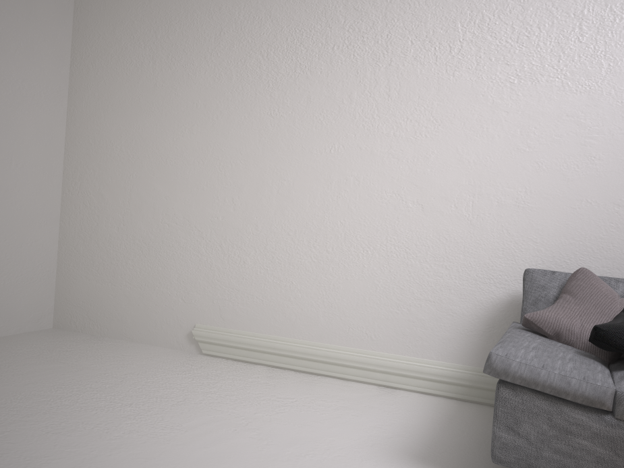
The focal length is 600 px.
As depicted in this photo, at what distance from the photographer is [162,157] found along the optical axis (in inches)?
160

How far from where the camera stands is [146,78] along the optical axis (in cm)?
412

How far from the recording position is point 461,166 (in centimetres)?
325

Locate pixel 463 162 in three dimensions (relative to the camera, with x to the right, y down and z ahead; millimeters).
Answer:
(830, -393, 3239)

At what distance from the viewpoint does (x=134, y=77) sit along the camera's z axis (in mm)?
4162

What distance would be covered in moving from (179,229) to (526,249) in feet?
7.21

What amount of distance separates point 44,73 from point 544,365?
378 centimetres

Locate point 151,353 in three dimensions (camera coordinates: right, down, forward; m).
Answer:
(-1.02, 0.76, 3.85)

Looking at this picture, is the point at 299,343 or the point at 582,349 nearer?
the point at 582,349

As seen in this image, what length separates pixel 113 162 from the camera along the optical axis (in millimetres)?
4231

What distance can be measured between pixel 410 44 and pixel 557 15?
0.78 meters

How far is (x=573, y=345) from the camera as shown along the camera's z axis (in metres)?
2.41

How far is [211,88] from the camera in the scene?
3908 mm

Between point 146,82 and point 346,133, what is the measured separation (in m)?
1.52

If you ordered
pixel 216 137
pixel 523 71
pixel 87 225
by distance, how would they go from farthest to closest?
pixel 87 225
pixel 216 137
pixel 523 71

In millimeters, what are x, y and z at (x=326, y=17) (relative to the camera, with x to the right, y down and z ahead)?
(85, -1298, 3582)

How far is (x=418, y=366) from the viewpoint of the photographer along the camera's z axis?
3303 mm

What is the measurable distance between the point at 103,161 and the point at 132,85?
1.88 feet

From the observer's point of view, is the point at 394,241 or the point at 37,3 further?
the point at 37,3

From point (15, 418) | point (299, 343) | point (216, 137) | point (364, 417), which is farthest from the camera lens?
point (216, 137)

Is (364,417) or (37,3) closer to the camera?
(364,417)

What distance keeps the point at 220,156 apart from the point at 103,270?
1219mm

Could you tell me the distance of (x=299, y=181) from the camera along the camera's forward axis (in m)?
3.65
